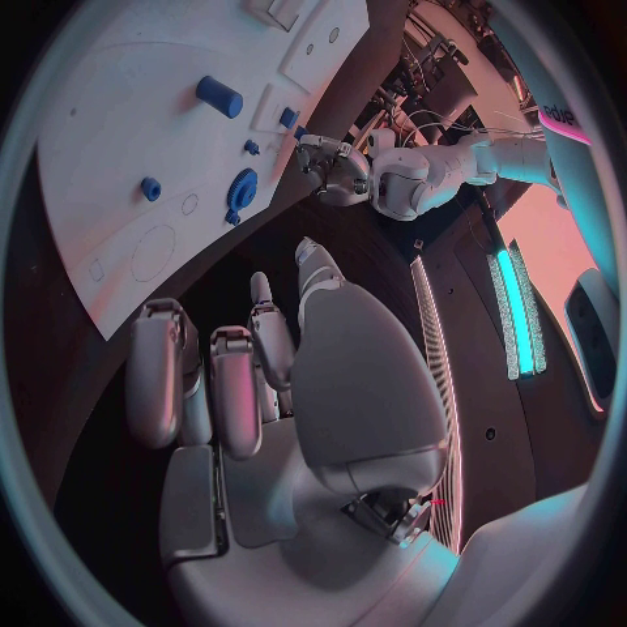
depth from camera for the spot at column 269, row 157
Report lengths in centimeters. 25.5 cm.
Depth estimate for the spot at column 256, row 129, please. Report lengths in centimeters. 17.0 cm.
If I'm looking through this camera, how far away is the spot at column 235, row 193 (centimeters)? 22.3 cm.
